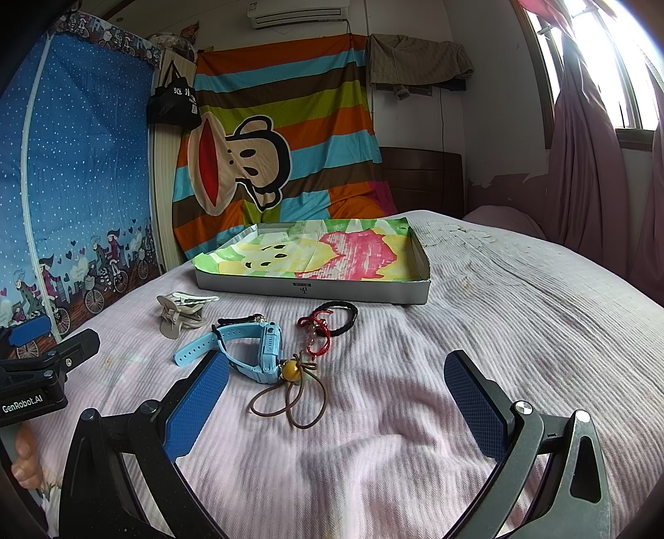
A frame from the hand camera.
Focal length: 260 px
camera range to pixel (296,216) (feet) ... 4
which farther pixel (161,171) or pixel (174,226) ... pixel (174,226)
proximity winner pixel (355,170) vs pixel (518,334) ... pixel (518,334)
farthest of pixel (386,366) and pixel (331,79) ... pixel (331,79)
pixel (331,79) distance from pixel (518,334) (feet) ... 6
